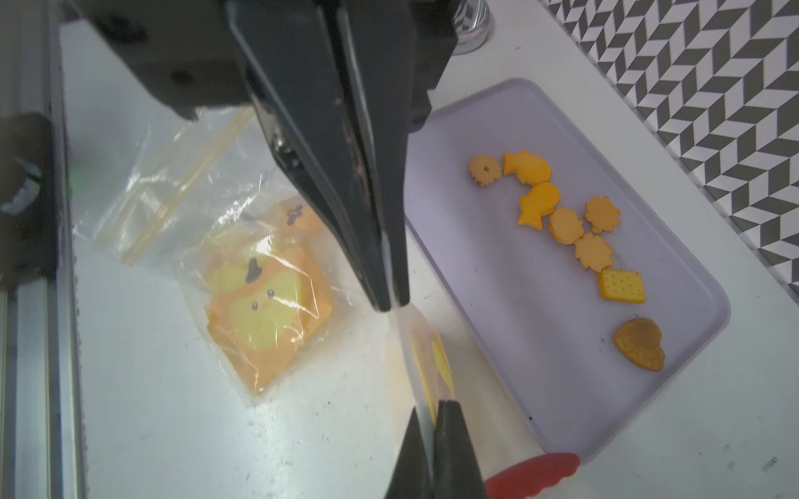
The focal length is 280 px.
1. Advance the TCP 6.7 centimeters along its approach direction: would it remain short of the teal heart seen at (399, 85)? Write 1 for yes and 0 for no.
I don't see a teal heart.
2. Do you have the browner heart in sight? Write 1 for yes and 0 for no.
1
